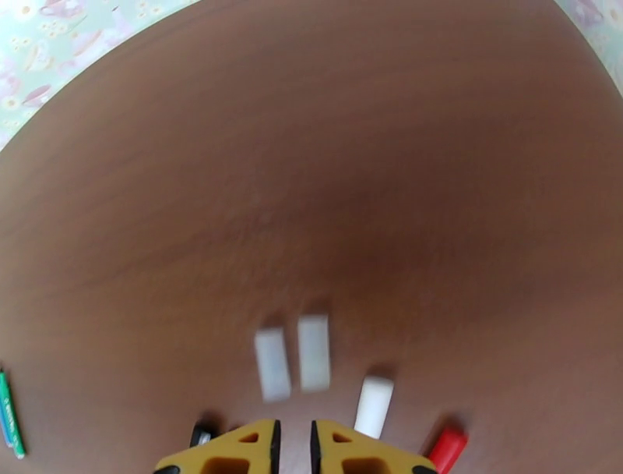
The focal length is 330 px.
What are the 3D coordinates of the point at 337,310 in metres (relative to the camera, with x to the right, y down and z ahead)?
(0.018, 0.026, 0.175)

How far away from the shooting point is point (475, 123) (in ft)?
0.548

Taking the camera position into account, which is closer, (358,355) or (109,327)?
(358,355)

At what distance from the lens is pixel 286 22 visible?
208mm

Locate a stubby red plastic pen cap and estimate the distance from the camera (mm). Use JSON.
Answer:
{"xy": [448, 447], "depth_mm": 138}

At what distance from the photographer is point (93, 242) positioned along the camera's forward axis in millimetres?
224

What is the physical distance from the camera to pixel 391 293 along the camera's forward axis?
0.555 ft

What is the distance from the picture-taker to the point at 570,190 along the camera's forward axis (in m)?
0.147

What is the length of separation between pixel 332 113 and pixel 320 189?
5.2 cm

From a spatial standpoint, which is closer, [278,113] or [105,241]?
[278,113]

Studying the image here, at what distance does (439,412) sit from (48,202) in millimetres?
378

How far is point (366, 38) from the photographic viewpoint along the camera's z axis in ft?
0.625

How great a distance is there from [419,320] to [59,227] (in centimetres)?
30.6

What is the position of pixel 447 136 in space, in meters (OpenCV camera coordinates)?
(0.086, -0.075, 0.171)

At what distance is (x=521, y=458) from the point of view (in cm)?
13.6

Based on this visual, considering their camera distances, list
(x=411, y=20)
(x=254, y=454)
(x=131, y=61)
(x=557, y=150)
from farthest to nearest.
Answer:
(x=131, y=61)
(x=411, y=20)
(x=557, y=150)
(x=254, y=454)

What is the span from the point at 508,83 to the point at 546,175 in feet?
0.230

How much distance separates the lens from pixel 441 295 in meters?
0.163
